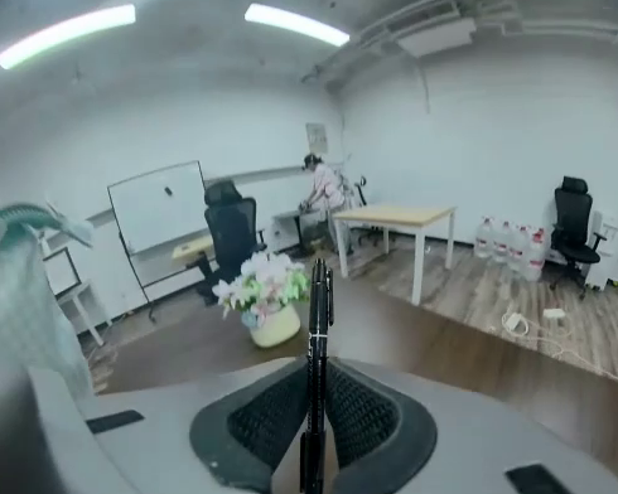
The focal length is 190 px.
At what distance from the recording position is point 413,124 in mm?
2570

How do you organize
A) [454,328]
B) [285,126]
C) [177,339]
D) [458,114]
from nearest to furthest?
[454,328] < [177,339] < [458,114] < [285,126]

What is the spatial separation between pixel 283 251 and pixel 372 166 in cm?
236.6

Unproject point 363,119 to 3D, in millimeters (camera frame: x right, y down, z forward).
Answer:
(1013, -2477, 3251)

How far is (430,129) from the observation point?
2.379 m

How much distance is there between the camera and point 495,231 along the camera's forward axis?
1841 millimetres

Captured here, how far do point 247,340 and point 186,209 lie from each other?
8.356 feet

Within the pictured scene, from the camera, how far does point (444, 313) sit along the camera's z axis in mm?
1312

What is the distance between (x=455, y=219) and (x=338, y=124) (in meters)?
2.941

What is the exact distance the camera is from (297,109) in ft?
10.178

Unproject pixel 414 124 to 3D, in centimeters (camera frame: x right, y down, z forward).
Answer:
(164.0, -200.9, 255.3)

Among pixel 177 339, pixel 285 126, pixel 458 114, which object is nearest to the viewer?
pixel 177 339

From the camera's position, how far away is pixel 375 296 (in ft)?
1.732

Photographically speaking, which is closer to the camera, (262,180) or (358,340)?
(358,340)

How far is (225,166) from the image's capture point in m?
2.697

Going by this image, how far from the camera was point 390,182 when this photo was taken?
326.6cm

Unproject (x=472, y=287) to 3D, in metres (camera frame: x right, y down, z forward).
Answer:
(1.650, 0.380, 1.516)

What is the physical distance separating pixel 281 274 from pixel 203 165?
2.886 metres

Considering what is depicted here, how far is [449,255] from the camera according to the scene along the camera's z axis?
1.906 metres

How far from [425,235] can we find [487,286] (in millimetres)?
1684

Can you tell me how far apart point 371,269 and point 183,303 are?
2555 mm

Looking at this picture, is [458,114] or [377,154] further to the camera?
[377,154]

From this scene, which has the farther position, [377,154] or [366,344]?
[377,154]
